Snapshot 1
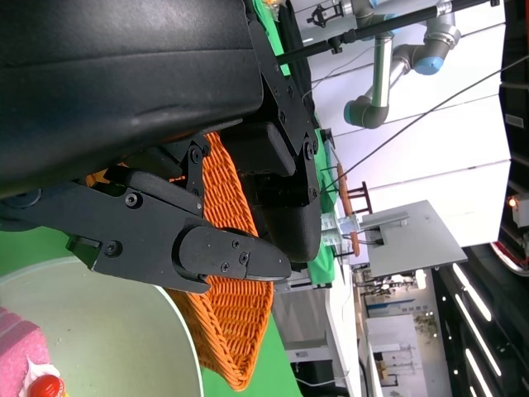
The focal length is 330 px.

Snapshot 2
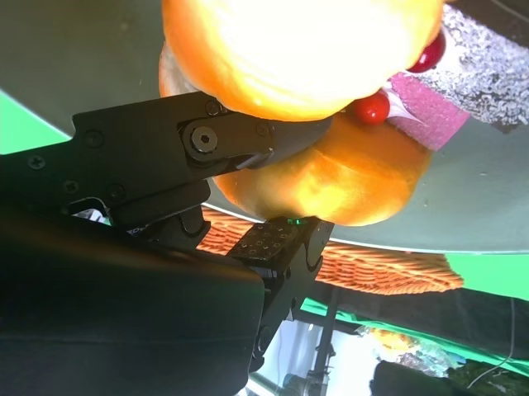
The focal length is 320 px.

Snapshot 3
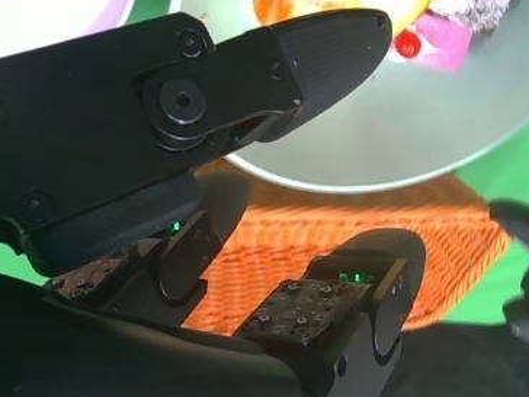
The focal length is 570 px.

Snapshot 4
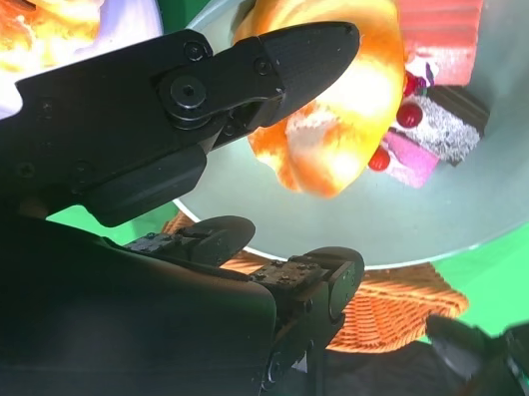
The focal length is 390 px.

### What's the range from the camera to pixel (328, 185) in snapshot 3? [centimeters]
Pixel (328, 185) in snapshot 3 sits about 32.5 centimetres away.

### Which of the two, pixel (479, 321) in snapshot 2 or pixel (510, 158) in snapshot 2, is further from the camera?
The farther one is pixel (479, 321) in snapshot 2.

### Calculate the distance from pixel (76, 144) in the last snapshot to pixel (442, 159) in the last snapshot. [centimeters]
Just about 20.4 centimetres.

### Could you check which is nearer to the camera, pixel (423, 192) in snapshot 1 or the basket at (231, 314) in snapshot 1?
The basket at (231, 314) in snapshot 1 is closer to the camera.

